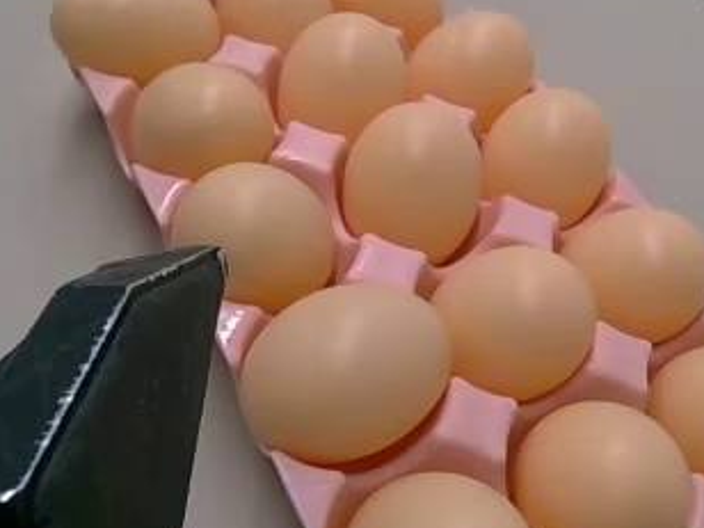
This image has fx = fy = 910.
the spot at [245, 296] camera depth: 9 in.
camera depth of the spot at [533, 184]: 10 in.
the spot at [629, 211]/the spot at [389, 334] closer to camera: The spot at [389, 334].
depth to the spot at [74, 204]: 11 in.
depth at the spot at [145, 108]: 10 in.
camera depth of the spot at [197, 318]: 4 in.
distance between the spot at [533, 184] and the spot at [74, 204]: 5 in.
